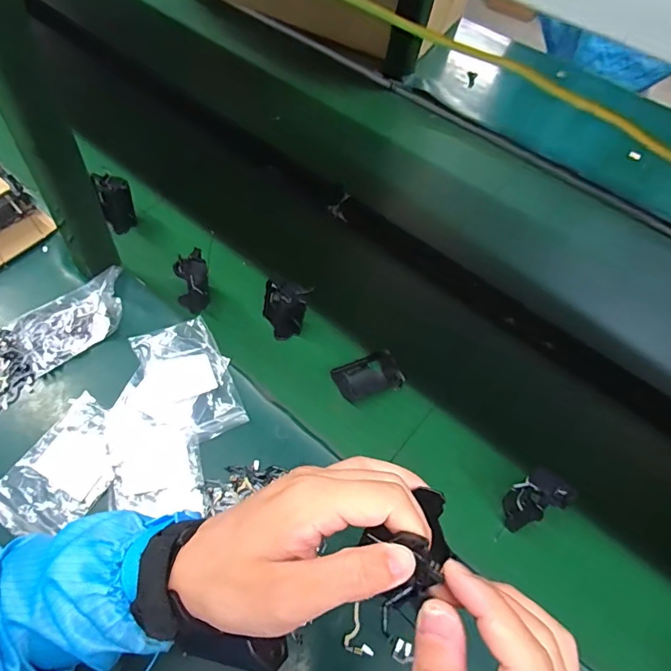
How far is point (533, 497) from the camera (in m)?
0.452
